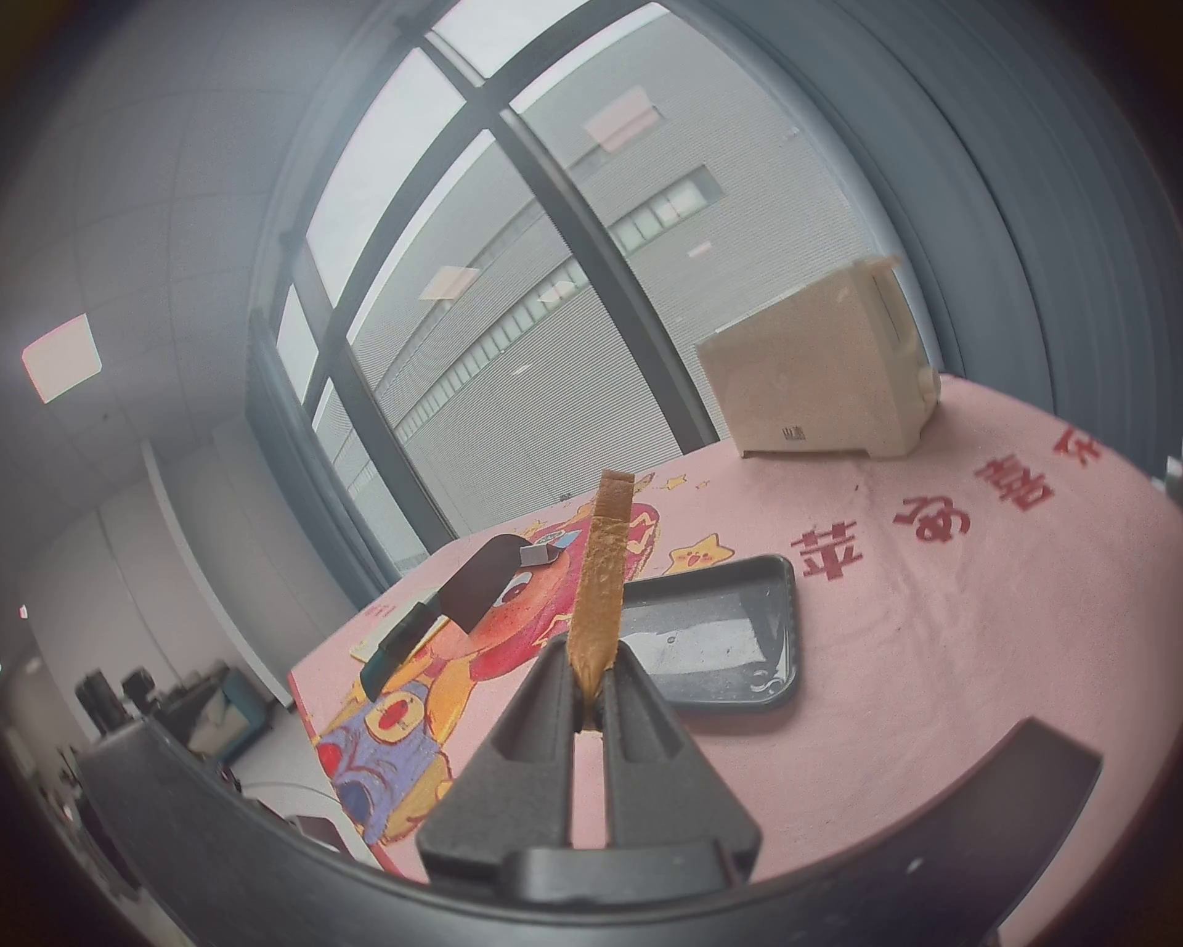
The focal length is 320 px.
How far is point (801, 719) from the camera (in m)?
0.10
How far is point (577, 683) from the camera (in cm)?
6.5
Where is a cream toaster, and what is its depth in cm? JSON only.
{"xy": [817, 368], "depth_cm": 23.6}
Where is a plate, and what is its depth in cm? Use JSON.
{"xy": [707, 629], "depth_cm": 18.0}
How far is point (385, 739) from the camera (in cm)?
20.1
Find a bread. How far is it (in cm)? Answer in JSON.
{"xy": [601, 581], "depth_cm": 8.0}
